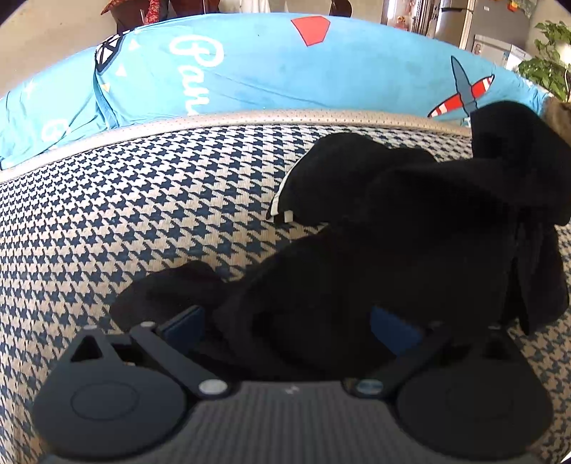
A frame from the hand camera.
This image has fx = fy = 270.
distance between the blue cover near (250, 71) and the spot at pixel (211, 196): 0.219 meters
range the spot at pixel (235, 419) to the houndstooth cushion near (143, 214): 0.238 meters
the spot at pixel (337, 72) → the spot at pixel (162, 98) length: 0.267 meters
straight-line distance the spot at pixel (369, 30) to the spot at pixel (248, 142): 0.275 meters
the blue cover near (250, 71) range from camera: 0.323 meters
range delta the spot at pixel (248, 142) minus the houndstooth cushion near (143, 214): 0.074 meters
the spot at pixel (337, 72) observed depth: 0.337 meters
